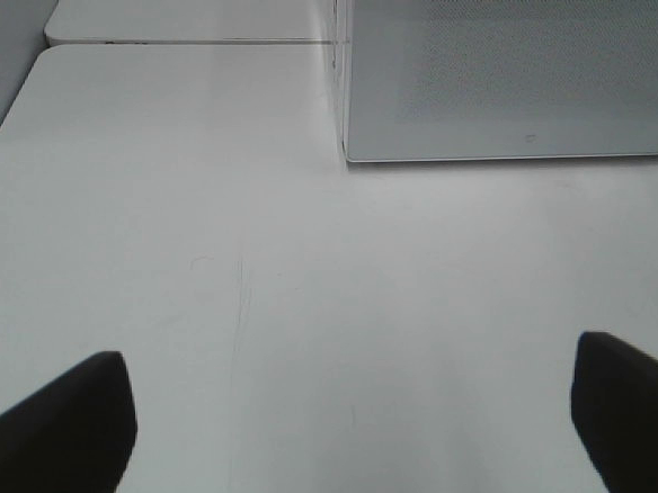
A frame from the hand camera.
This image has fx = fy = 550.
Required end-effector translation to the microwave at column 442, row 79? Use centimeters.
right by 7.7 cm, up by 3.7 cm and forward by 37.8 cm
